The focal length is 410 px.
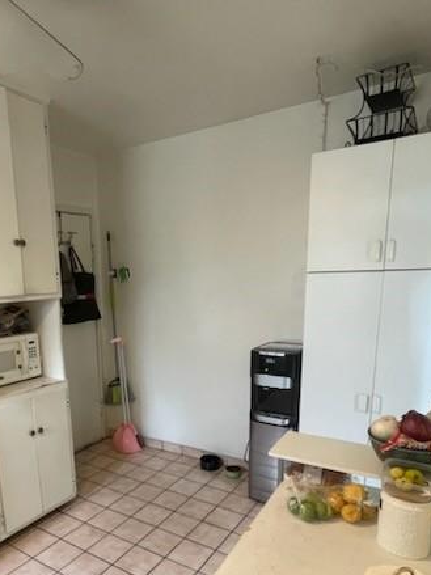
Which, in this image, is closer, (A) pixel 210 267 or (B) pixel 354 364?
(B) pixel 354 364

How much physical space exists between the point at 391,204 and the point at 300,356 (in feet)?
2.99

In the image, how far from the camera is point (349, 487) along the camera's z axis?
4.28ft

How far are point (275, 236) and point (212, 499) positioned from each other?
1852 mm

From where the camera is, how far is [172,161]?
3359 millimetres

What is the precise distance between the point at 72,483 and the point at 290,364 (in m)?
1.62

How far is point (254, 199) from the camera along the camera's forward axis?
122 inches

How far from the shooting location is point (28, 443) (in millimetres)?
2172

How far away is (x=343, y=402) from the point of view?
2.33 m

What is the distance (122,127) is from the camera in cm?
309

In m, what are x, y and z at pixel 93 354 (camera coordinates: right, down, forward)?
(-1.11, 0.62, 3.55)

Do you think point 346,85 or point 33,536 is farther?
point 346,85

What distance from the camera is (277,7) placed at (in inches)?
75.9

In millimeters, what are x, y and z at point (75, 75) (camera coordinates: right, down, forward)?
(-550, -780, 1690)

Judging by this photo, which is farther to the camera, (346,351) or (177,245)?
(177,245)

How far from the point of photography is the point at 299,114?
116 inches

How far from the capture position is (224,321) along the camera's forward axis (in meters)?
3.19

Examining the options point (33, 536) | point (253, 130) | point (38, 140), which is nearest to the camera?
point (33, 536)

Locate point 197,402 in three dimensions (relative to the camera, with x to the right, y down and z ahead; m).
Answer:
(-0.16, 0.97, 3.32)

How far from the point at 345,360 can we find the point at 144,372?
185 centimetres

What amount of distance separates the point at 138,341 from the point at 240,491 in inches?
60.8

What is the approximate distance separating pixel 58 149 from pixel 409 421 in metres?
3.14

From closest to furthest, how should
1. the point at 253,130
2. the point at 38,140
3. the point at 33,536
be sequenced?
the point at 33,536
the point at 38,140
the point at 253,130
